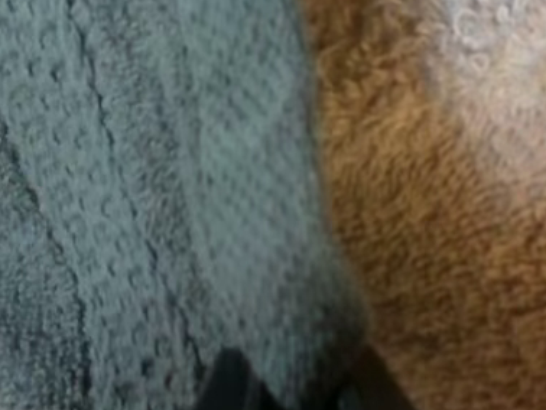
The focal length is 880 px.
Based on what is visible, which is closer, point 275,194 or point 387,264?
point 275,194

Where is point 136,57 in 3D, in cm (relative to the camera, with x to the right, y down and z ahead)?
(-2.1, -2.2, 13.2)

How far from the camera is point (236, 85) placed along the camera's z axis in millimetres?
114

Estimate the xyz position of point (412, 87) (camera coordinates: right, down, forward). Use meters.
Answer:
(0.022, -0.018, 0.137)

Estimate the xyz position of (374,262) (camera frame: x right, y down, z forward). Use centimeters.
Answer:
(1.7, 0.9, 14.5)

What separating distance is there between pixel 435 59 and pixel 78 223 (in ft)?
0.20

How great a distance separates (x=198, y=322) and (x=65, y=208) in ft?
0.10

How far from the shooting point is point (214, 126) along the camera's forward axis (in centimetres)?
11.5

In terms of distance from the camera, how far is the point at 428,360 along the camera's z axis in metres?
0.14

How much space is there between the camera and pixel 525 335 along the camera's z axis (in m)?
0.14

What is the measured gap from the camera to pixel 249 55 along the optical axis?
11.3 cm

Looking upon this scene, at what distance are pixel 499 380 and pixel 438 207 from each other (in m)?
0.03

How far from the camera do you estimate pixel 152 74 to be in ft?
0.43

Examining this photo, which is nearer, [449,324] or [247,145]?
[247,145]

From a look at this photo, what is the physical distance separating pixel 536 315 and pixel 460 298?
0.038 feet

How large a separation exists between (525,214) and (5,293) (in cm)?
8.9

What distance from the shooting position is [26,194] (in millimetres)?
148

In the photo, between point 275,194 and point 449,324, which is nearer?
point 275,194

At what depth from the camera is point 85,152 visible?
14.0cm

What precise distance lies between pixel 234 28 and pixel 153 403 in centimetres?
6.2

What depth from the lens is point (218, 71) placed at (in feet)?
0.38
